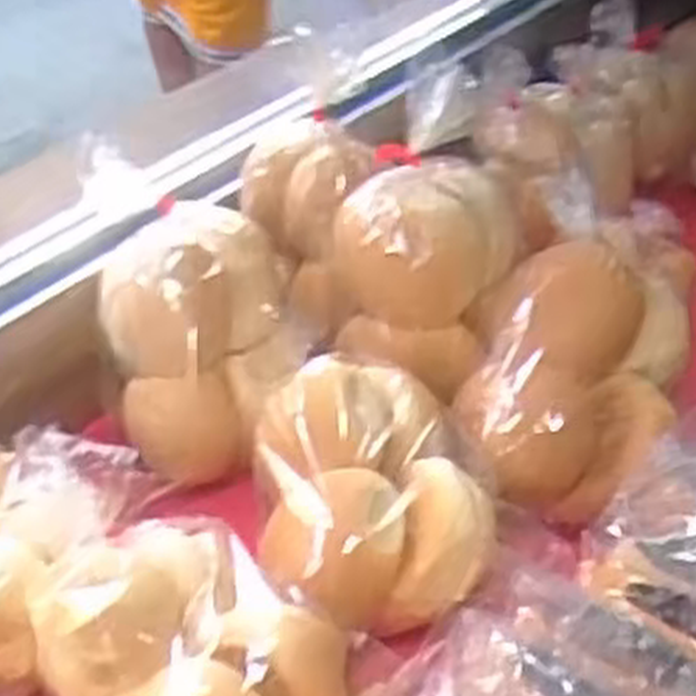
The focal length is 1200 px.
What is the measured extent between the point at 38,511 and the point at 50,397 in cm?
16.4

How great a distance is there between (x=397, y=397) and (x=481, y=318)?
9.2cm

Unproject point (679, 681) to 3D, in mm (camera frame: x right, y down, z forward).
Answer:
(138, 139, 514)

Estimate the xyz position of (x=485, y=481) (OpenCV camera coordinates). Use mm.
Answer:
(70, 69, 627)

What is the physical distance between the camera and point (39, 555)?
1.935 feet

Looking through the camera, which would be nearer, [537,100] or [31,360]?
[31,360]

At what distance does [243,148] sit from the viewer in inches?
31.63

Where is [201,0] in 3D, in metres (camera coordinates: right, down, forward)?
(-0.233, -0.551, 1.903)

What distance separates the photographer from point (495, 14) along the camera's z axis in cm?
95.0

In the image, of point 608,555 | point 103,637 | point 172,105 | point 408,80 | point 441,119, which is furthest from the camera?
point 172,105

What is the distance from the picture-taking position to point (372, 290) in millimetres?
688

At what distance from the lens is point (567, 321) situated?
64.0 cm

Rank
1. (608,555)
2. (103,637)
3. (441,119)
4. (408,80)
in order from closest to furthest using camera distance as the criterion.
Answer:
(103,637)
(608,555)
(441,119)
(408,80)

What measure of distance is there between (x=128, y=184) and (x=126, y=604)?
0.29 meters

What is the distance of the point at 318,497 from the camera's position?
0.59 metres

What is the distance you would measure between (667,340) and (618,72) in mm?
322

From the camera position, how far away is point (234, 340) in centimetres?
68.1

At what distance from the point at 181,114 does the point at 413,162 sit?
1.409 feet

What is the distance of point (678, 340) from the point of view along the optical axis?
0.67 metres

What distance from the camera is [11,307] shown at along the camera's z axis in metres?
0.69

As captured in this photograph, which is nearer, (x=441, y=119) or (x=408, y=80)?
(x=441, y=119)

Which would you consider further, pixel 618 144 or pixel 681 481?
pixel 618 144

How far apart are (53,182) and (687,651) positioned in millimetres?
586
